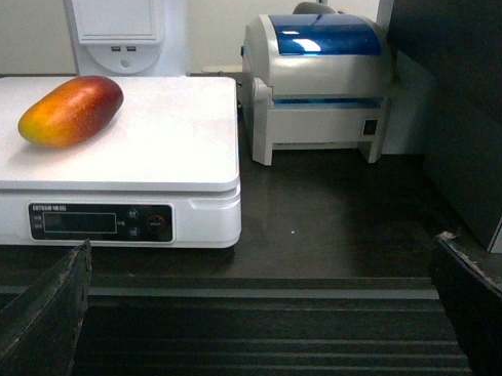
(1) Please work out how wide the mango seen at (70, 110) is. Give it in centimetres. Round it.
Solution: 6 cm
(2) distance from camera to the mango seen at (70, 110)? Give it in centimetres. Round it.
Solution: 40 cm
